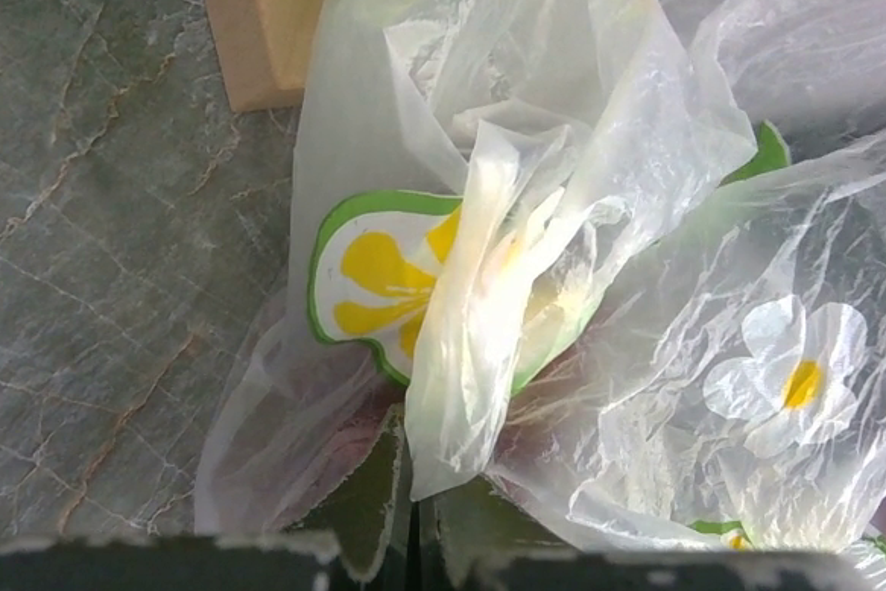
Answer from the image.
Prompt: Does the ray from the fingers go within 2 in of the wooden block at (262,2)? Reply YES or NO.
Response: NO

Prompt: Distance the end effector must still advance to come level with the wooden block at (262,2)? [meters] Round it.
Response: 0.07

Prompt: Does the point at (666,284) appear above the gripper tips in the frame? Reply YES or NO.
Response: YES

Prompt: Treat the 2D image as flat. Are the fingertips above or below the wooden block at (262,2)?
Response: below

